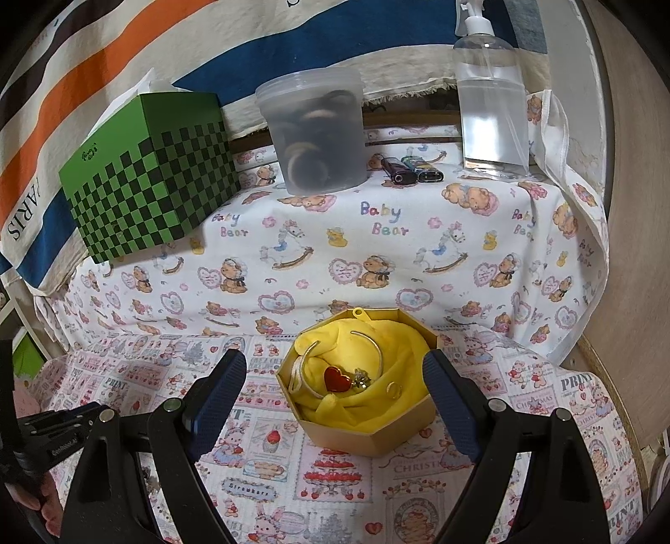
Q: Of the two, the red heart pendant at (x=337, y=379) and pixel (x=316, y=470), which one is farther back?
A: red heart pendant at (x=337, y=379)
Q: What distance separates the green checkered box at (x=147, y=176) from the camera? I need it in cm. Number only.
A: 15
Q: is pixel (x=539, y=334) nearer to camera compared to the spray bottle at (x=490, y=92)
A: No.
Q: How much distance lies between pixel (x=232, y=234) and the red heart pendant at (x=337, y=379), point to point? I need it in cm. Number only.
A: 15
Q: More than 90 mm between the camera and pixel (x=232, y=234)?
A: Yes.
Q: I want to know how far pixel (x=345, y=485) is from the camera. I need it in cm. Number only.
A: 14
